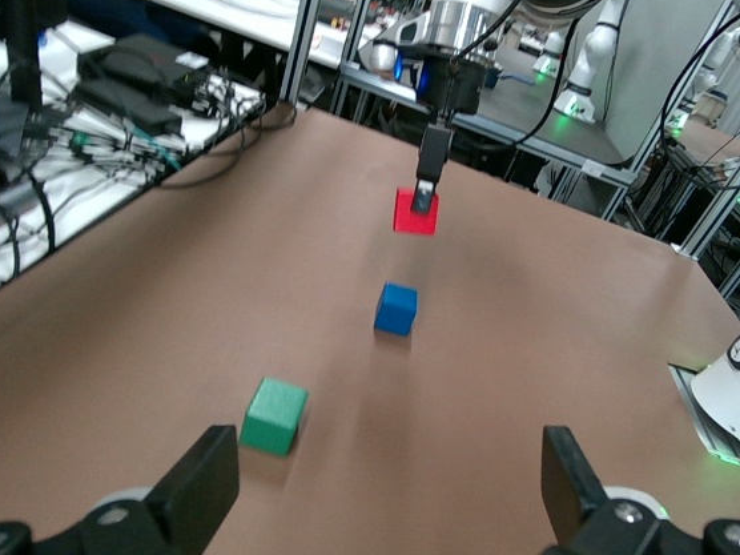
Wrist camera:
Query: What's the grasp width for the block located at (274, 411)? Tell me briefly.
Result: About 0.050 m.
